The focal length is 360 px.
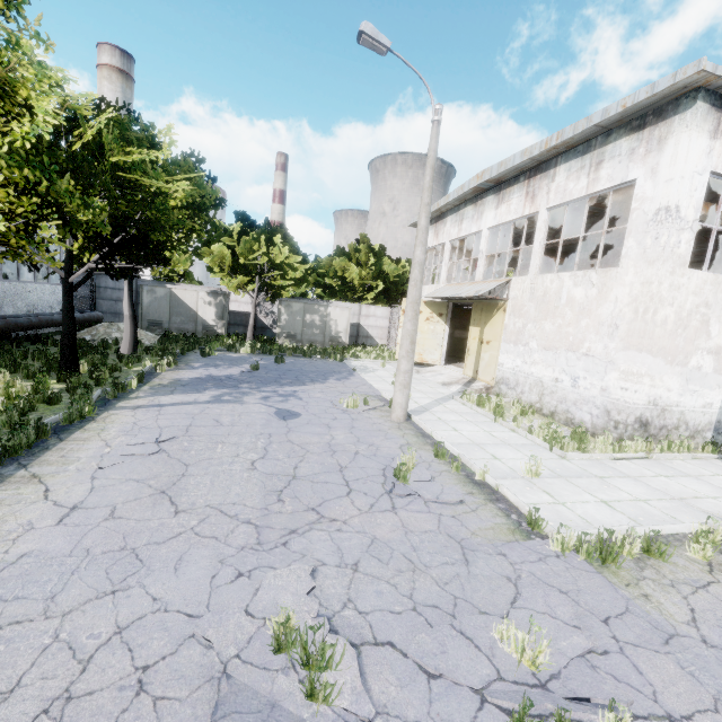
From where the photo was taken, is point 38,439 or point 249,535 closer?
point 249,535

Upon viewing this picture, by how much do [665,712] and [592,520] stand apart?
3498 millimetres

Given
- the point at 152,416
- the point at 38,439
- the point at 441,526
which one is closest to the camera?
the point at 441,526

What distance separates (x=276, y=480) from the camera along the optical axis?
21.6 feet

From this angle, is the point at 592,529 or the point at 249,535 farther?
the point at 592,529

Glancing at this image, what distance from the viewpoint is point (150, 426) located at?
8414 mm

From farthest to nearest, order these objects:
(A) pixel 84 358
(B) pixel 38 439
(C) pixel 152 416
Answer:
(A) pixel 84 358
(C) pixel 152 416
(B) pixel 38 439

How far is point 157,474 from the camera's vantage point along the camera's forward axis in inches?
249

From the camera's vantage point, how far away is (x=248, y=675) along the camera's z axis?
3.12 m

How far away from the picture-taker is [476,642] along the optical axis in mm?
3646

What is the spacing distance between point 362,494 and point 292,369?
11909 mm

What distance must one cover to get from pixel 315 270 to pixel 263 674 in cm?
3797

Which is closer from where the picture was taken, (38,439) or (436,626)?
(436,626)

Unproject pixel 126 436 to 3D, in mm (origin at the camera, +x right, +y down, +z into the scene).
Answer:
(-5038, 1615, 7770)

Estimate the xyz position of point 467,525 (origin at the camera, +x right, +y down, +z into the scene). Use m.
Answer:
(1.72, 2.64, 5.81)

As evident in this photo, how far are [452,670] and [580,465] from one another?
734 cm

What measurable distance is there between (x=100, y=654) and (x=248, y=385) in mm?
10634

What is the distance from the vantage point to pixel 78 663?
10.0 feet

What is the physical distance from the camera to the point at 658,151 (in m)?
10.3

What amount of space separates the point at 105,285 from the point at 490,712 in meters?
32.1

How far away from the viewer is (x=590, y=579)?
484 cm

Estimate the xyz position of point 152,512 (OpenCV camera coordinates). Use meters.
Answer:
(-3.01, 2.20, 5.23)

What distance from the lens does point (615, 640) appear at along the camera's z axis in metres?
3.91
